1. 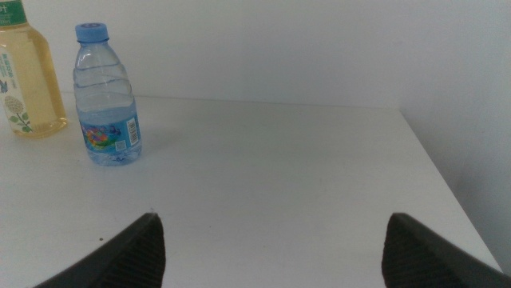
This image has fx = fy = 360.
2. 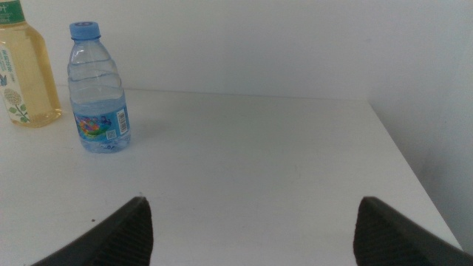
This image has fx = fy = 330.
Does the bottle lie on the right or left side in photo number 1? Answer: left
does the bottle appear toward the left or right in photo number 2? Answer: left
